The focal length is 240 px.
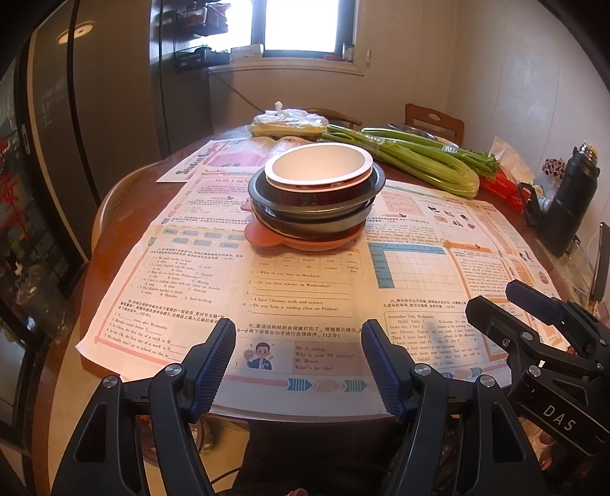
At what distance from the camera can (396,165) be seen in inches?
18.34

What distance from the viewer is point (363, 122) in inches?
49.47

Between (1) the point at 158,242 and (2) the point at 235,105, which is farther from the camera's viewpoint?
(2) the point at 235,105

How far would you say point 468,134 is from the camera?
3.228ft

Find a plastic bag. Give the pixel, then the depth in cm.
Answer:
(290,122), 54.3 cm

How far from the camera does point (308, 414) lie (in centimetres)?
13.8

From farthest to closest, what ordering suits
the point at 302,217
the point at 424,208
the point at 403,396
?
the point at 424,208
the point at 302,217
the point at 403,396

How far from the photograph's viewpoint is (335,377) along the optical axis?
0.517ft

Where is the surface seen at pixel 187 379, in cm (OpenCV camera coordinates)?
(-4.0, 4.1, 6.8)

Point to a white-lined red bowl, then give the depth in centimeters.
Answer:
(318, 168), 25.6 centimeters

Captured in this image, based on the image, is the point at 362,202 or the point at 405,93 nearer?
the point at 362,202

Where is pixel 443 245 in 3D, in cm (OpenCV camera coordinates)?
(19.3, -2.2, 27.7)

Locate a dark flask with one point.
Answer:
[571,202]

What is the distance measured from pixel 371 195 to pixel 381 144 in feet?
1.112

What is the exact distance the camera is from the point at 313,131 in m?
0.543

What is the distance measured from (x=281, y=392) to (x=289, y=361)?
0.084ft

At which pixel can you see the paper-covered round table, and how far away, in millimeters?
[126, 214], 299 millimeters

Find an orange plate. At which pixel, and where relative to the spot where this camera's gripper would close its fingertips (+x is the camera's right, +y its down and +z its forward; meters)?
(305, 240), offset (0.005, -0.055, 0.097)

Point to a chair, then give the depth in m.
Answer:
(434,120), 1.038 m

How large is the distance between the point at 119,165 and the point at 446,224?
3.792 feet

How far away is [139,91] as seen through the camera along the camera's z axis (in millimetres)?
537

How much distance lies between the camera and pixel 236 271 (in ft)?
0.748

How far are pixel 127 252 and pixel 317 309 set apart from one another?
24.3 cm
